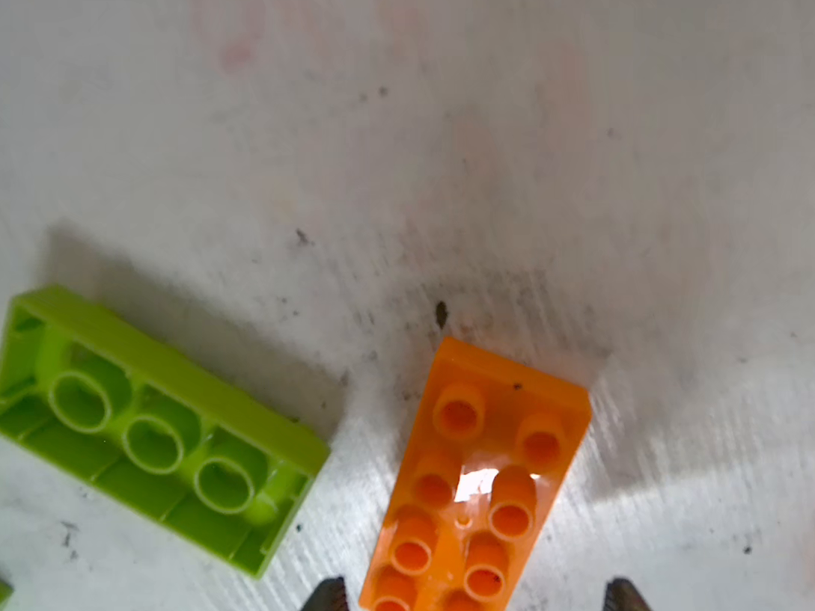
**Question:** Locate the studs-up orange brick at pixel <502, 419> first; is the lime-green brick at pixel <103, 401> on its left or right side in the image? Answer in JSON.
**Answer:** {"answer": "left"}

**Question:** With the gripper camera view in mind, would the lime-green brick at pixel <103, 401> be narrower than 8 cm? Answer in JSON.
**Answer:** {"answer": true}

